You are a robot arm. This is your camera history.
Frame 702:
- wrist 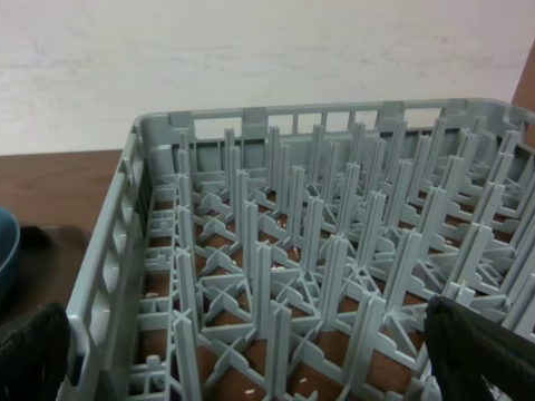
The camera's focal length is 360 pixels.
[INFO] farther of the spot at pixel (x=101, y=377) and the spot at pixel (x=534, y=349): the spot at pixel (x=101, y=377)
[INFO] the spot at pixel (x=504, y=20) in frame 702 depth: 56.9 centimetres
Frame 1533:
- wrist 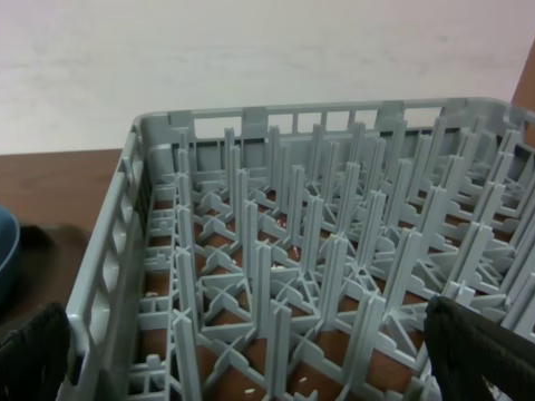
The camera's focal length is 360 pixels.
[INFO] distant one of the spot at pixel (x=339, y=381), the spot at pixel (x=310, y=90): the spot at pixel (x=310, y=90)
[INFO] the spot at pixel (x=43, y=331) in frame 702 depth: 8.0 centimetres
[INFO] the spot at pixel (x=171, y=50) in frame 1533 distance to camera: 52.3 centimetres
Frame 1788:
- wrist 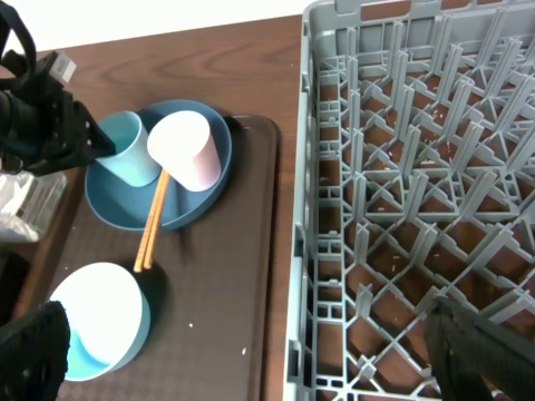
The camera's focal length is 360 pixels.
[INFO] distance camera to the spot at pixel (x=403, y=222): 39.3 centimetres
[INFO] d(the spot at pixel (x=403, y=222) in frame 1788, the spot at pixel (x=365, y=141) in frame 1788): 11.9 centimetres
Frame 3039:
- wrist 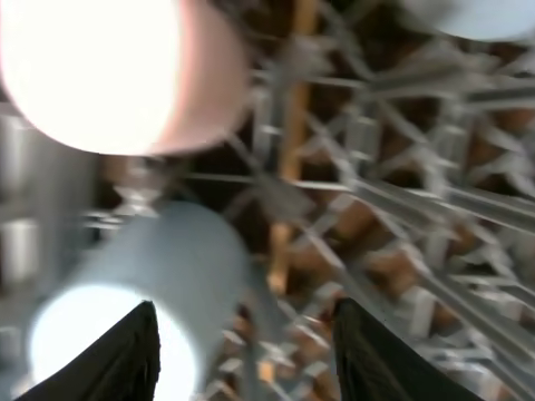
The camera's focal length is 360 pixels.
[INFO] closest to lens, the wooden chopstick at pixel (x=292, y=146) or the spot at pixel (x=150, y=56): the spot at pixel (x=150, y=56)
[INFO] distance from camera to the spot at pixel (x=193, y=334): 11.4 centimetres
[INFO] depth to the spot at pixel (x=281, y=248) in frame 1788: 41.6 centimetres
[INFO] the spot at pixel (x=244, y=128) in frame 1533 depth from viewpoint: 46.8 centimetres
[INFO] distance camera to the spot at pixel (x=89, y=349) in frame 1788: 39.2 centimetres
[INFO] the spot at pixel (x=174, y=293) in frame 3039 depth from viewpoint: 11.8 centimetres
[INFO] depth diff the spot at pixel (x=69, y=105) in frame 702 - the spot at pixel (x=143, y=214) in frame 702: 16.8 centimetres
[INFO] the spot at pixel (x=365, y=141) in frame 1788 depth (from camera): 46.1 centimetres
